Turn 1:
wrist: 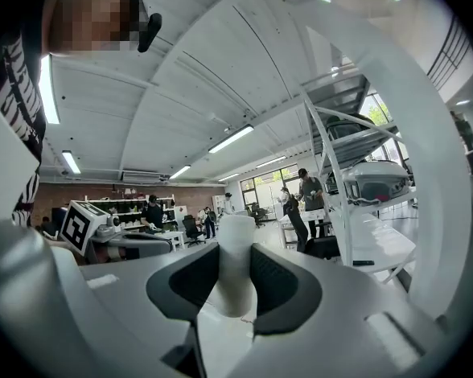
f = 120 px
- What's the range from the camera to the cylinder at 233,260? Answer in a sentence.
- The distance from the camera to the cylinder at 233,260 is 0.09 meters.
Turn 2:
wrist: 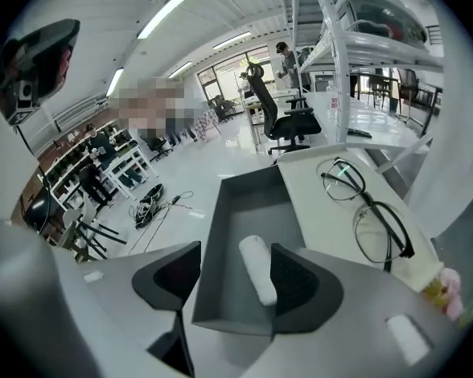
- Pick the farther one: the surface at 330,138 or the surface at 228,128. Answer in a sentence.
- Of the two, the surface at 330,138 and the surface at 228,128, the farther is the surface at 228,128.
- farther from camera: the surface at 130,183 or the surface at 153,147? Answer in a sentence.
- When the surface at 130,183 and the surface at 153,147 are compared by camera distance, the farther is the surface at 153,147.
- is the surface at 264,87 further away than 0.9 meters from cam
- yes
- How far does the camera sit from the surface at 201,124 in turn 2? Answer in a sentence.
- The surface at 201,124 in turn 2 has a depth from the camera of 2.79 meters.
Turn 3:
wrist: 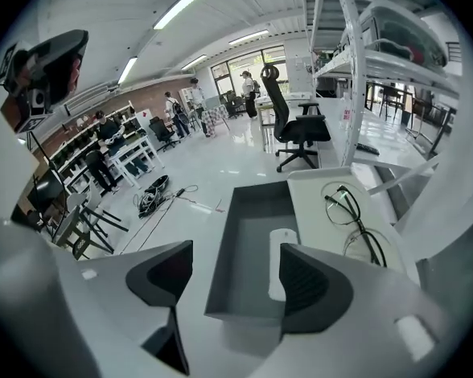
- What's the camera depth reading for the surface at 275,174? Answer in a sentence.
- In this image, the depth of the surface at 275,174 is roughly 1.41 meters.
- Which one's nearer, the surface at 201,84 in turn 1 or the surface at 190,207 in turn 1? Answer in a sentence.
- Of the surface at 201,84 in turn 1 and the surface at 190,207 in turn 1, nearest the camera position is the surface at 201,84 in turn 1.
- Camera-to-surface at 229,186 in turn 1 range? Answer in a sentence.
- The surface at 229,186 in turn 1 is at a depth of 5.50 meters.
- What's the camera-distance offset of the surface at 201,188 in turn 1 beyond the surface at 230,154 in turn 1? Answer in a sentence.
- From the camera, the surface at 201,188 in turn 1 is more distant than the surface at 230,154 in turn 1 by 1.94 meters.
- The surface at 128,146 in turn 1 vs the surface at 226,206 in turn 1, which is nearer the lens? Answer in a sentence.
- Between the surface at 128,146 in turn 1 and the surface at 226,206 in turn 1, the one closer to the camera is the surface at 128,146 in turn 1.
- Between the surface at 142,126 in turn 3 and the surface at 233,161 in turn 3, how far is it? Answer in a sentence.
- The straight-line distance between the surface at 233,161 in turn 3 and the surface at 142,126 in turn 3 is 3.80 meters.
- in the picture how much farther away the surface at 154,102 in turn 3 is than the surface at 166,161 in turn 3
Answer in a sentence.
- Behind the surface at 166,161 in turn 3, at a greater camera distance, sits the surface at 154,102 in turn 3, by 0.77 meters.
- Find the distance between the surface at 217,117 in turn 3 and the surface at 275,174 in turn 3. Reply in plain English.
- Straight-line distance, the surface at 217,117 in turn 3 to the surface at 275,174 in turn 3: 2.38 meters.
